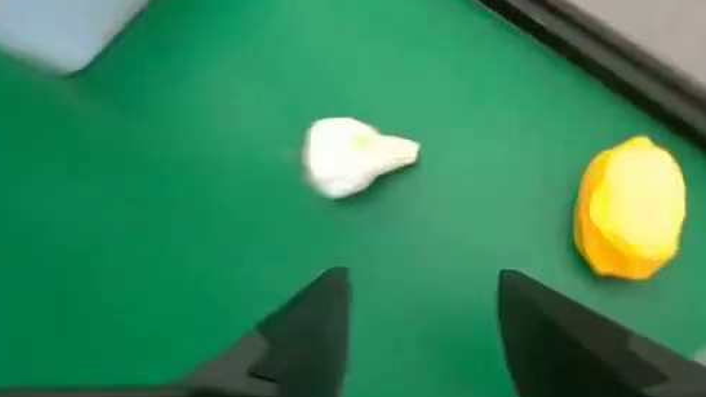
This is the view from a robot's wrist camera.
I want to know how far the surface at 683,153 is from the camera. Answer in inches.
9.4 in.
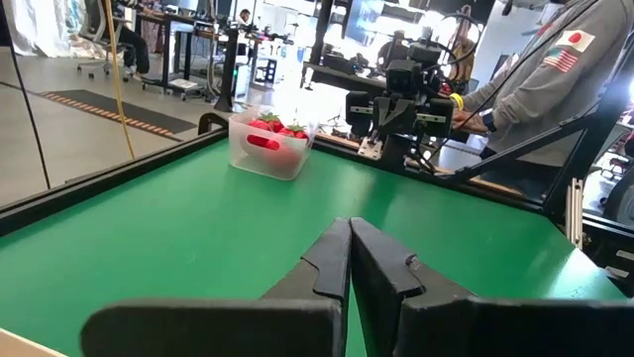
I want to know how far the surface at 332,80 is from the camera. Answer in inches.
53.2 in.
